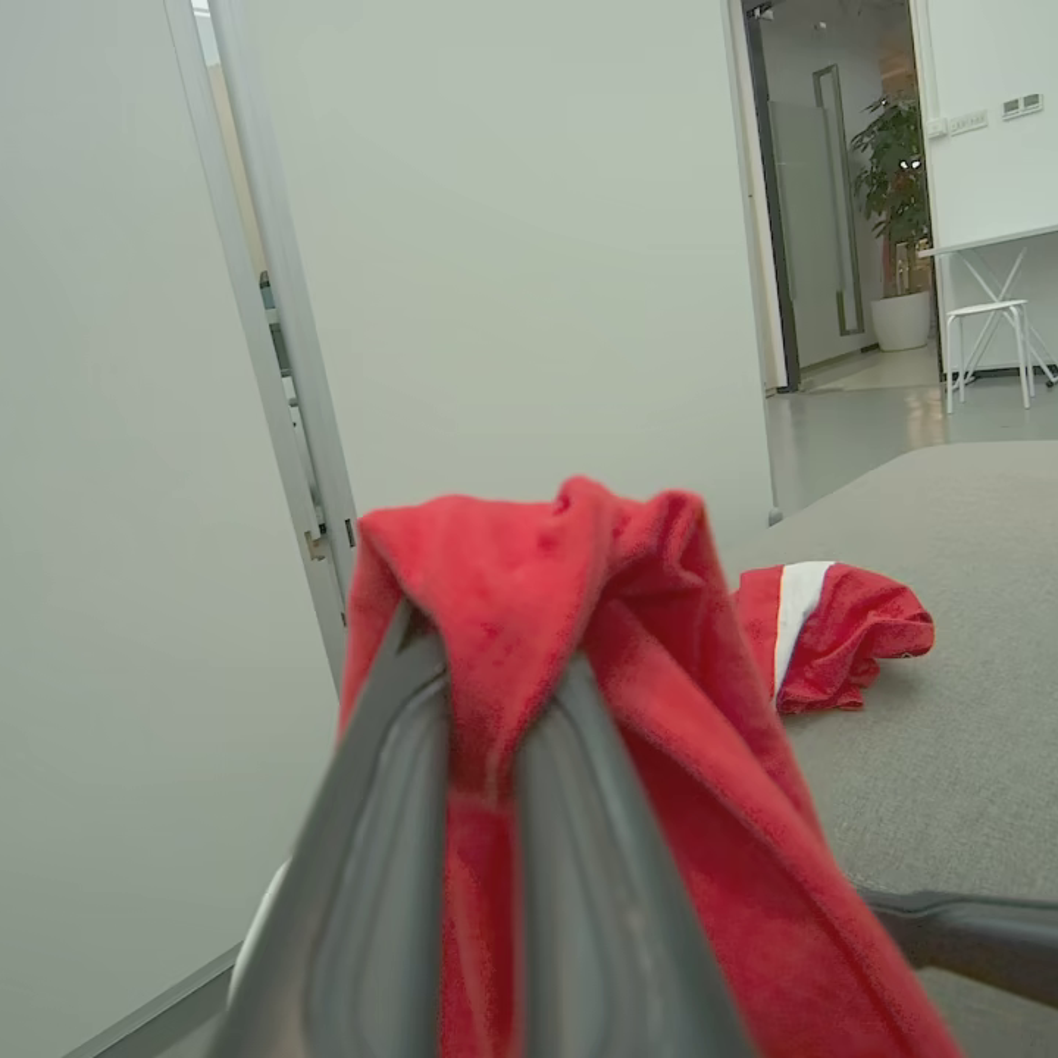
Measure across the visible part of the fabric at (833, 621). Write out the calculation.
True size ~ 10.7 cm
Edges: (830, 562), (838, 707)
Apparent size = sqrt((838 - 830)**2 + (707 - 562)**2) = 145 px
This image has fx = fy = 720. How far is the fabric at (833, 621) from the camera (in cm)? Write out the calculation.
Depth = focal length * true size / apparent size = 720 * 10.7 / 145 = 53.1 cm
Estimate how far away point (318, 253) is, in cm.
83.4
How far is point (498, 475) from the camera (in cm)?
101.4
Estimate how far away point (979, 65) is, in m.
3.09
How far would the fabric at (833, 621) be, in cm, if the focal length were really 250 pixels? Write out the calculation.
Depth = focal length * true size / apparent size = 250 * 10.7 / 145 = 18.4 cm
